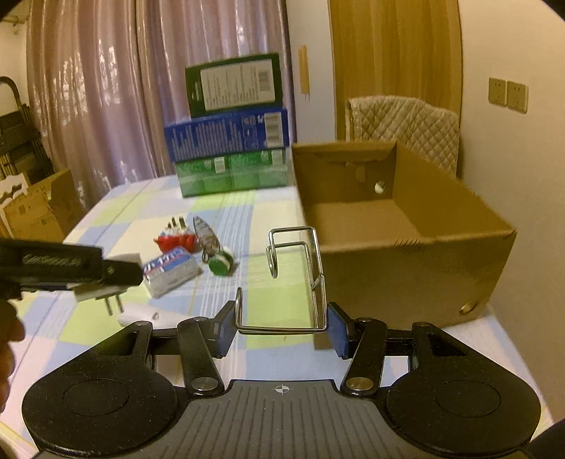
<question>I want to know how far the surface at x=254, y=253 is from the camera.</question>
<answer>418 mm</answer>
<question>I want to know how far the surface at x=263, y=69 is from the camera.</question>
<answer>459 mm</answer>
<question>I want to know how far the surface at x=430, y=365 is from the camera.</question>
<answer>59 mm</answer>
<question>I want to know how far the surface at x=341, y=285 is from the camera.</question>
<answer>209 mm</answer>
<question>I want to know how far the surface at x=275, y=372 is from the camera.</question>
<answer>245 mm</answer>
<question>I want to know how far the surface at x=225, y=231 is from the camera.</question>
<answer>480 mm</answer>
